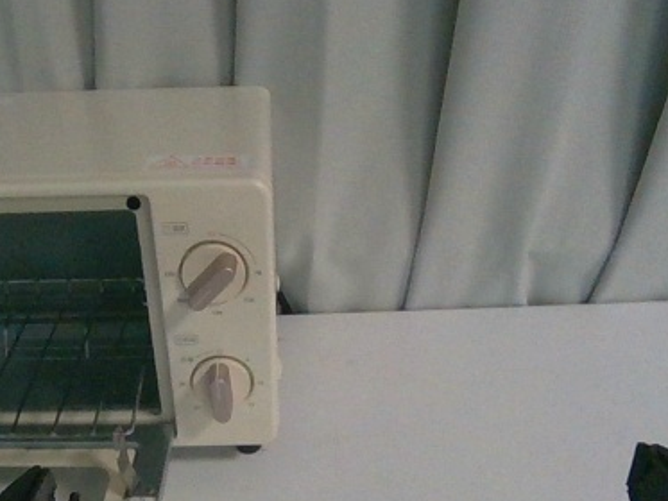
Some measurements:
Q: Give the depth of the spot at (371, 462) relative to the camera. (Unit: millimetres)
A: About 460mm.
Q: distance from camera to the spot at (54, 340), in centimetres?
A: About 49.0cm.
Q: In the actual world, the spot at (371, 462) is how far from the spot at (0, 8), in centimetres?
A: About 40.0cm.
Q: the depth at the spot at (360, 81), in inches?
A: About 20.5in.
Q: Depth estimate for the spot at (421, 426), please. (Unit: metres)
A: About 0.496m.
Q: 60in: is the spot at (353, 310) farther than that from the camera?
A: No.
